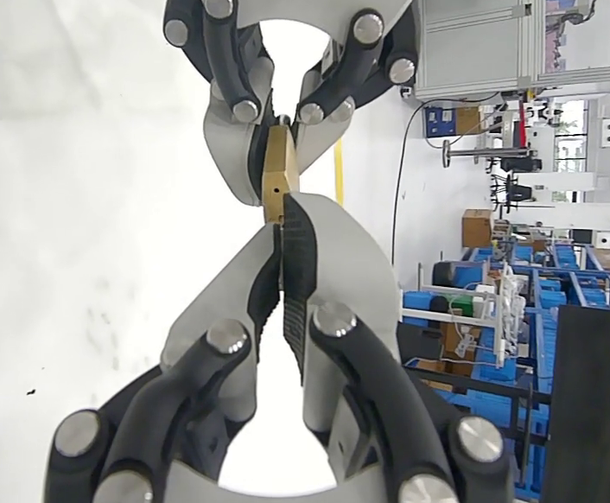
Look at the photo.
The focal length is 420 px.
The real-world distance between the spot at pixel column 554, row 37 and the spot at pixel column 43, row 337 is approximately 325 cm.
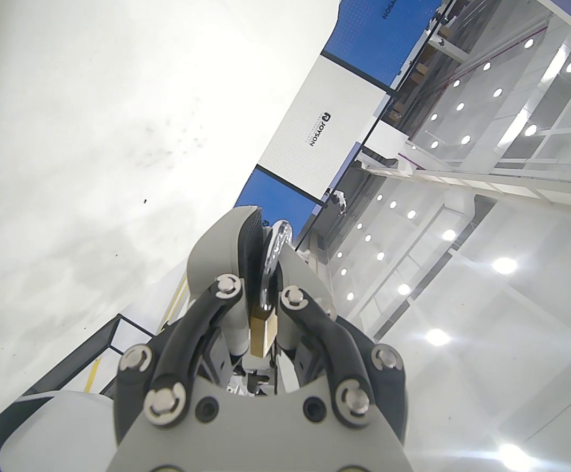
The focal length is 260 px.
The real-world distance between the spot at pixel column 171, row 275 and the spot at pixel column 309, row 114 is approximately 272 cm.
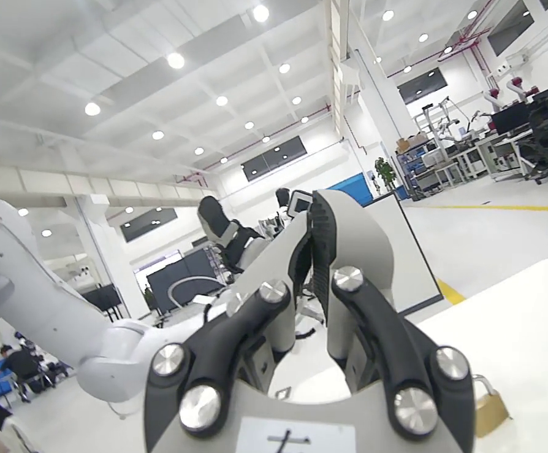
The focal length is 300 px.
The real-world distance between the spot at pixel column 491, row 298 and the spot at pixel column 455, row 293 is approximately 193 cm.
